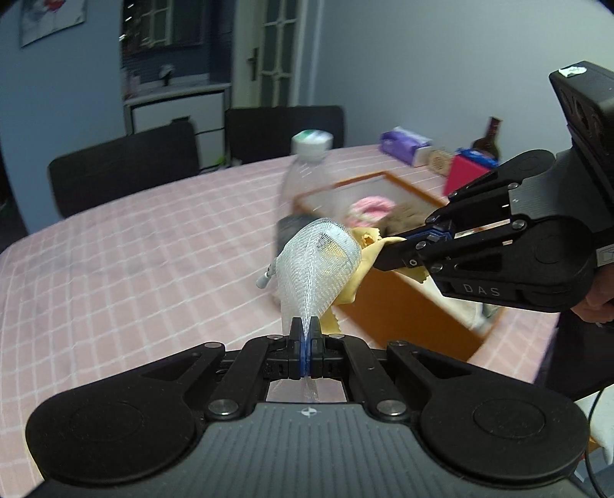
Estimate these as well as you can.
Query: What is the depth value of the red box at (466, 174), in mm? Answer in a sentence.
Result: The z-distance from the camera to the red box at (466, 174) is 621 mm.
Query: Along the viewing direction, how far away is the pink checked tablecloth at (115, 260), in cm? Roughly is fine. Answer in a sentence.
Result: The depth of the pink checked tablecloth at (115, 260) is 39 cm.
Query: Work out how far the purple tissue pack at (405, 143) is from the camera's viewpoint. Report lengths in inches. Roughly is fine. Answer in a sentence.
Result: The distance from the camera to the purple tissue pack at (405, 143) is 32 in.
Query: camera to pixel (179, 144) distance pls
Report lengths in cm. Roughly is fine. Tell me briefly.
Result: Looking through the camera, pixel (179, 144) is about 62 cm away.
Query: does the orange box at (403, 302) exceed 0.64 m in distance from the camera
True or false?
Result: False
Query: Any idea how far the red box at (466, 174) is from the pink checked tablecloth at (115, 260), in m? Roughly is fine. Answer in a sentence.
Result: The estimated distance from the pink checked tablecloth at (115, 260) to the red box at (466, 174) is 0.77 m.
